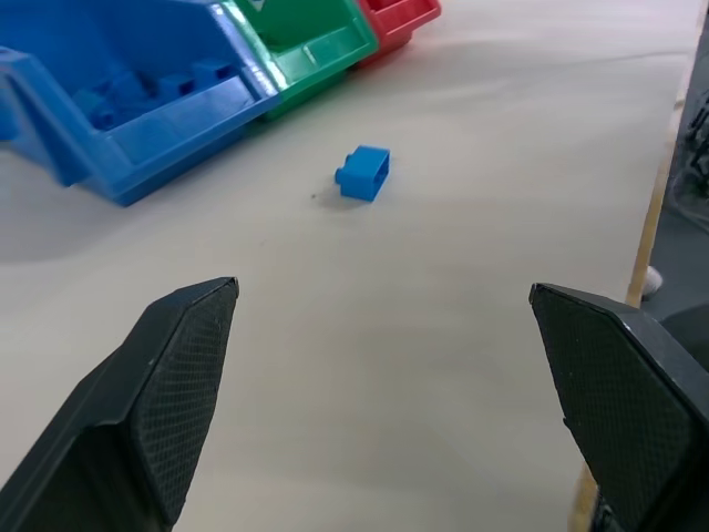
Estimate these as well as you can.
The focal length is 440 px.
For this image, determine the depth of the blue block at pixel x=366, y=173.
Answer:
22.6 centimetres
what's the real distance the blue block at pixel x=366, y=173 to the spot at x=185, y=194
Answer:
10.2 centimetres
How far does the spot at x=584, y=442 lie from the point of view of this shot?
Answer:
7.9 centimetres
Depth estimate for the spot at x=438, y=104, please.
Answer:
31.9 centimetres
